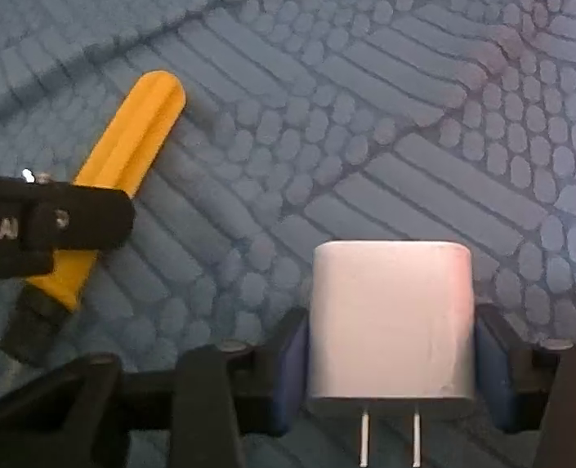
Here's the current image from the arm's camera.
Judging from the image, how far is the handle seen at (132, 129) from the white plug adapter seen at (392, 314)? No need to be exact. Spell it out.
thirteen centimetres

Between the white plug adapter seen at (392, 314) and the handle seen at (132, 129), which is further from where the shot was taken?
the handle

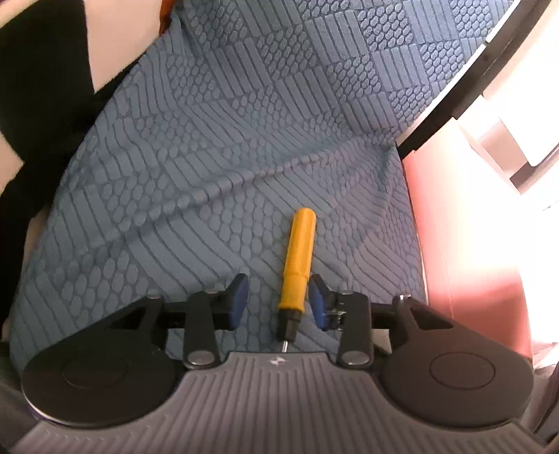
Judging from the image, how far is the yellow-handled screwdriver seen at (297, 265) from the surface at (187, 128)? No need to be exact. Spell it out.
sixteen centimetres

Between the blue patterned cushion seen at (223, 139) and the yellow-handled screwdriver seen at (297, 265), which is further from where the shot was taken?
the blue patterned cushion

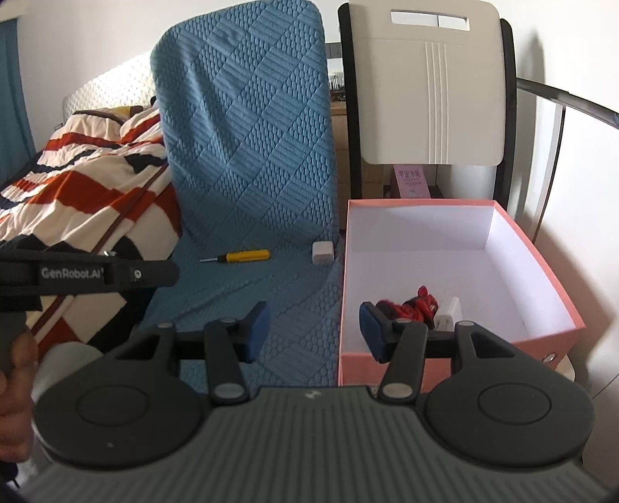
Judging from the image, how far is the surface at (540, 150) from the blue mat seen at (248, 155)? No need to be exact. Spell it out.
sixty centimetres

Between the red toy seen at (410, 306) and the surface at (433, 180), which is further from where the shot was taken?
the surface at (433, 180)

